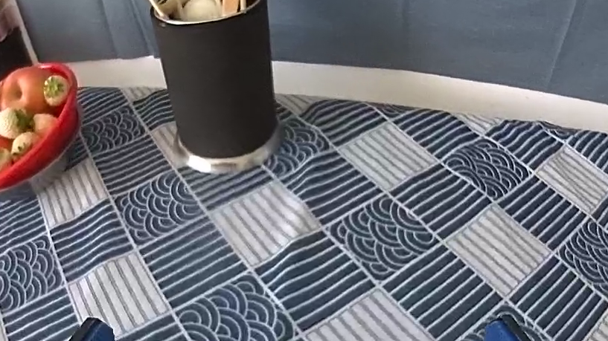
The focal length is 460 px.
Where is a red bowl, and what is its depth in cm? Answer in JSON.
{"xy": [48, 151], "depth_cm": 40.2}
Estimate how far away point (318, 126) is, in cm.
49.5
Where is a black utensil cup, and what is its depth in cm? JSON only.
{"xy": [217, 67], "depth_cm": 38.0}
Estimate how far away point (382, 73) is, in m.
0.559
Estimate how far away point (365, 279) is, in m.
0.362
